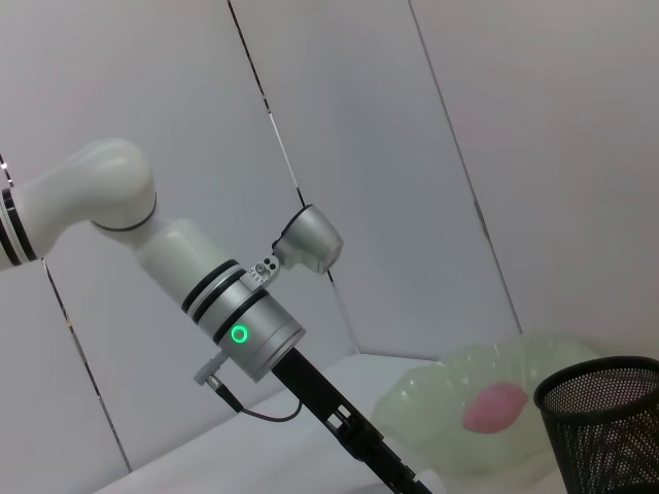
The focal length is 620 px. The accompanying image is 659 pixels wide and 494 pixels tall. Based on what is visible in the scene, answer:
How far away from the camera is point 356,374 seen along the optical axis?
965 mm

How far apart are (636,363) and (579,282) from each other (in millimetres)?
215

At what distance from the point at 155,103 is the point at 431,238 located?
1.543 ft

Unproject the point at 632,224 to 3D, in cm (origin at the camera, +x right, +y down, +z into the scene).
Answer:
(26.2, -2.1, 55.6)

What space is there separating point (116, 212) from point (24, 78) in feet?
1.724

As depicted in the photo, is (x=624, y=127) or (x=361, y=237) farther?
(x=361, y=237)

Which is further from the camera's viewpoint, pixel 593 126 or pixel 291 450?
pixel 291 450

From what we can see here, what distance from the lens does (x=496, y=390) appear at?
0.583 meters

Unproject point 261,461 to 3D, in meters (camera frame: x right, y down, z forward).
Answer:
(-0.091, 0.259, 0.761)

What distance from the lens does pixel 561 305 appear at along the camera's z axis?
0.658 metres

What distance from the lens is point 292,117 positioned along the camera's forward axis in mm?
977

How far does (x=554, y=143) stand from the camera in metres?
0.593

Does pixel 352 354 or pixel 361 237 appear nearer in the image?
pixel 361 237

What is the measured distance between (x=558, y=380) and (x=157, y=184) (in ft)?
2.252

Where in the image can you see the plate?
(463,395)

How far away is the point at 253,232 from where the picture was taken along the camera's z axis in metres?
1.010

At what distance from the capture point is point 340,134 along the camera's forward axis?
0.888 m

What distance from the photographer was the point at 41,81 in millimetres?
883

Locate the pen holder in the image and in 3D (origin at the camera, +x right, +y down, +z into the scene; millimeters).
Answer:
(602, 422), at (158, 103, 373)
